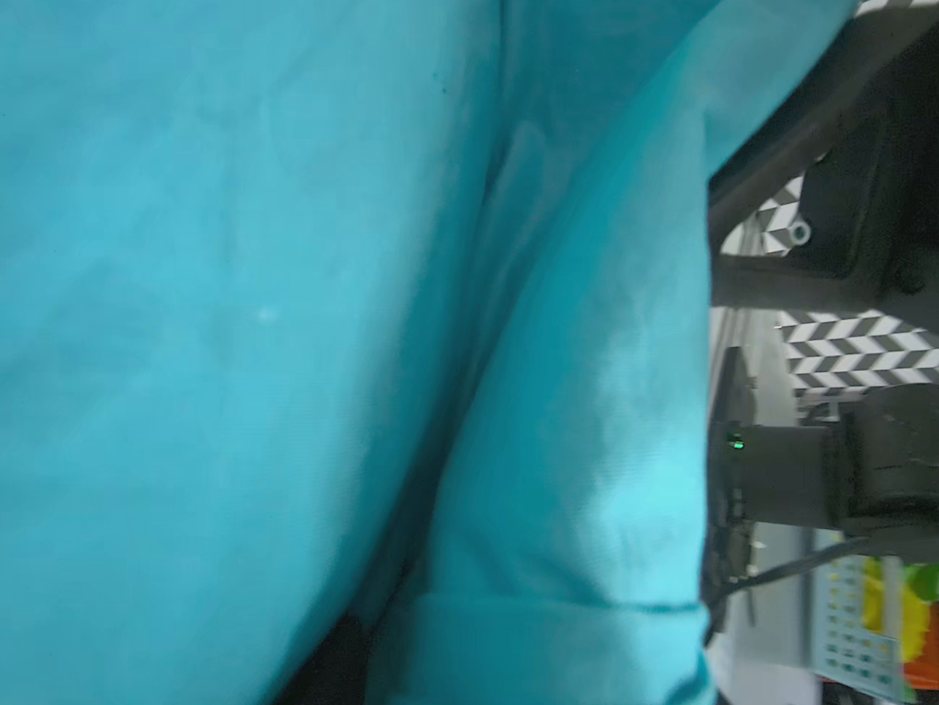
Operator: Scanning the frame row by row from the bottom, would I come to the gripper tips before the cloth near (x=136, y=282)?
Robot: yes
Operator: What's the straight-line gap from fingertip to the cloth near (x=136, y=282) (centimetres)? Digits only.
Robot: 7.8
